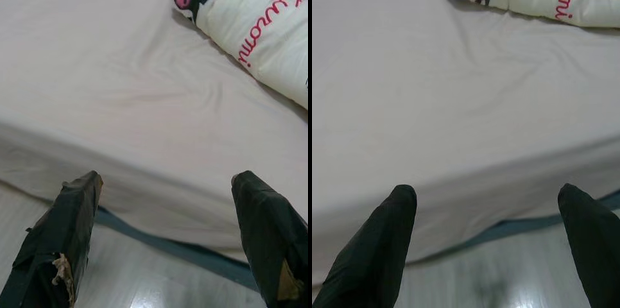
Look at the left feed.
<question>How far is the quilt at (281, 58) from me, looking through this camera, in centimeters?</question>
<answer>Somewhere near 39.1 centimeters.</answer>
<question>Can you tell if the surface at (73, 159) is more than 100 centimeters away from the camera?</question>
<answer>no</answer>
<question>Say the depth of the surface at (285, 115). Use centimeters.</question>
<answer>I'd estimate 40.4 centimeters.</answer>
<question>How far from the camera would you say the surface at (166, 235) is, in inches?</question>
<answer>It's 19.7 inches away.</answer>
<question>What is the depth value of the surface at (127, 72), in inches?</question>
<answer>18.9 inches or so.</answer>
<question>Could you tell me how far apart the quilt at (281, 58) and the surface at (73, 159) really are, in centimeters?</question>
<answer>I get 36.6 centimeters.</answer>
